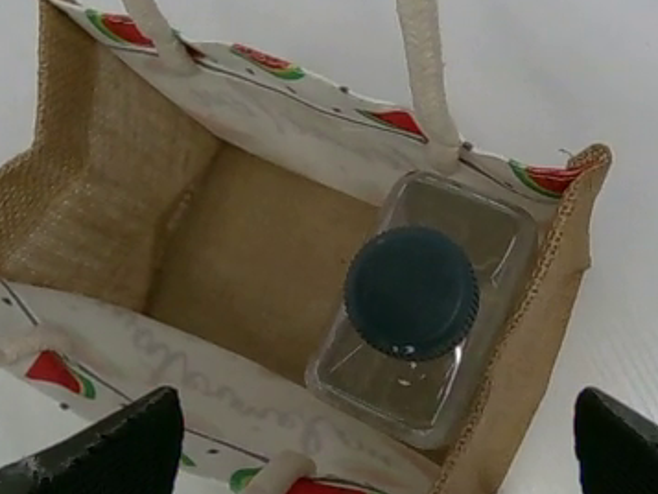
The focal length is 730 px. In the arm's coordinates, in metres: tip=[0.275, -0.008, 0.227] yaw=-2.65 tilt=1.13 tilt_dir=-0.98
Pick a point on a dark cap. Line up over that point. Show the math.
Dark cap: pixel (411, 312)
Spot straight below the gripper: (423, 420)
Gap right in the picture ≈ 0.002 m
Gap up in the picture ≈ 0.026 m
Picture right, in the arm's axes = (cos(yaw), sin(yaw)) = (cos(-2.65), sin(-2.65)) = (-0.882, -0.472)
Picture up, in the arm's axes = (-sin(yaw), cos(yaw)) = (0.472, -0.882)
Move = gap right × picture right + gap up × picture up = 0.002 × (-0.882, -0.472) + 0.026 × (0.472, -0.882) = (0.011, -0.024) m
Target = tip + move = (0.275, -0.008) + (0.011, -0.024) = (0.286, -0.032) m
Distance to move = √(0.011² + (-0.024)²) = 0.026 m
Lined up already (within 0.02 m)? 0.026 ≥ 0.02, so no
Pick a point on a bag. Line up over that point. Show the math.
Bag: pixel (98, 203)
Spot straight below the gripper: (423, 420)
Gap right in the picture ≈ -0.141 m
Gap up in the picture ≈ 0.094 m
Picture right, in the arm's axes = (cos(yaw), sin(yaw)) = (cos(-2.65), sin(-2.65)) = (-0.882, -0.472)
Picture up, in the arm's axes = (-sin(yaw), cos(yaw)) = (0.472, -0.882)
Move = gap right × picture right + gap up × picture up = -0.141 × (-0.882, -0.472) + 0.094 × (0.472, -0.882) = (0.169, -0.016) m
Target = tip + move = (0.275, -0.008) + (0.169, -0.016) = (0.444, -0.024) m
Distance to move = √(0.169² + (-0.016)²) = 0.170 m
Lined up already (within 0.02 m)? 0.170 ≥ 0.02, so no
